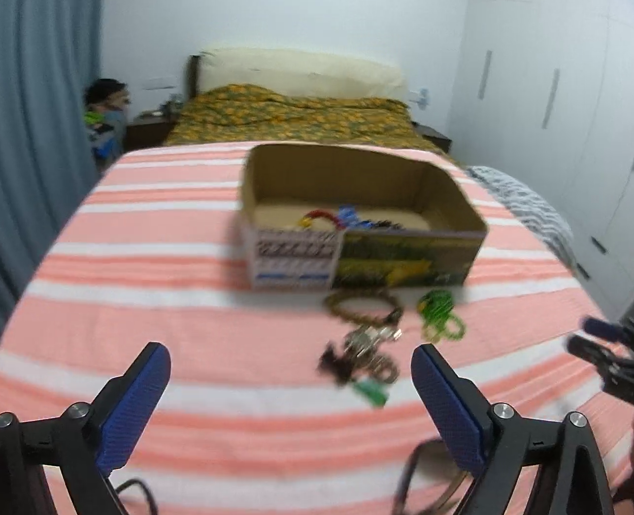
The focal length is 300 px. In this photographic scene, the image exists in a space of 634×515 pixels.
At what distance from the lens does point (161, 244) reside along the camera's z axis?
0.355 m

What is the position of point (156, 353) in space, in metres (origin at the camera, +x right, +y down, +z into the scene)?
(-0.058, 0.036, 0.097)

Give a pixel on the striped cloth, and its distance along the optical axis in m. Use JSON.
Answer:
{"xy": [193, 280], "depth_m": 0.317}

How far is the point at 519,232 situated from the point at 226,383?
60.1 cm

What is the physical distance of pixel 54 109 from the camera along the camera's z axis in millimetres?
1025

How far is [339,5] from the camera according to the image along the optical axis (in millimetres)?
1798

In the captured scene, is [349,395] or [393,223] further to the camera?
[393,223]

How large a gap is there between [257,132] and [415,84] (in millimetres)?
1642

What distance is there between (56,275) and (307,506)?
37.6 cm

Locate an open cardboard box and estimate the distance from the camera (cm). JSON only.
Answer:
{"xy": [390, 260], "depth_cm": 32.1}

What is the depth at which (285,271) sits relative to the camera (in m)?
0.311

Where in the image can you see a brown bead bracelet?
(363, 305)

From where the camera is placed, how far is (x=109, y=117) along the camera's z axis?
165.3cm

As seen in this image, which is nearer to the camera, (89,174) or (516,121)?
(89,174)

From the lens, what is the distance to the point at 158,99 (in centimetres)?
200.0

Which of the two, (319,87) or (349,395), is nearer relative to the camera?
(349,395)

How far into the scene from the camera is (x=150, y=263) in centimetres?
32.7

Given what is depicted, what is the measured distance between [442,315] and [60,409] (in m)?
0.401

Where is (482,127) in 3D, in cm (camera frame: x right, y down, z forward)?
(147.5, -112.5, 221.1)

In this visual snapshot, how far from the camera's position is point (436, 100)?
2507mm
